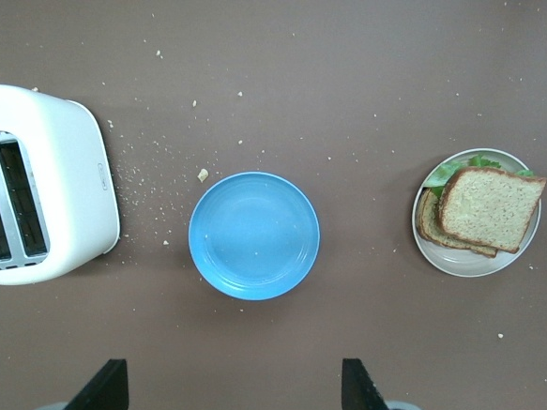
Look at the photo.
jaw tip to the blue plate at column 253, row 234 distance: 16.0 inches
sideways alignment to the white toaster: left by 10.2 inches
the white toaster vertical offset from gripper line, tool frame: up by 3.6 inches
